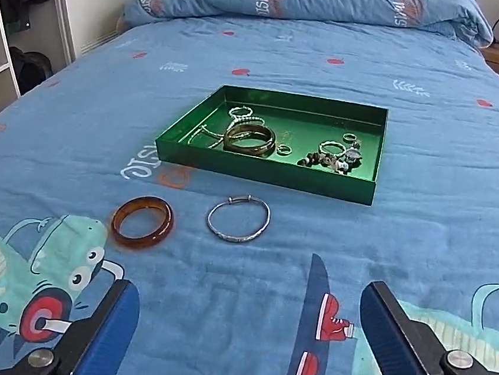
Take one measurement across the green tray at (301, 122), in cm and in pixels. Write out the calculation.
True size: about 30.8 cm
Opposite edges: (182, 116), (379, 157)
Apparent size = sqrt((379 - 182)^2 + (157 - 116)^2) = 201 px
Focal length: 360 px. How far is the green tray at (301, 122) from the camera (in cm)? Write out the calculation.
Depth = focal length * true size / apparent size = 360 * 30.8 / 201 = 55.2 cm
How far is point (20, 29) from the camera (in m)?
1.34
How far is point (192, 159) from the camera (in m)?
0.49
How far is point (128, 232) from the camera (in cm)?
40.4
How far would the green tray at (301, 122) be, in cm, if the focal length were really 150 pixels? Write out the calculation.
Depth = focal length * true size / apparent size = 150 * 30.8 / 201 = 23.0 cm
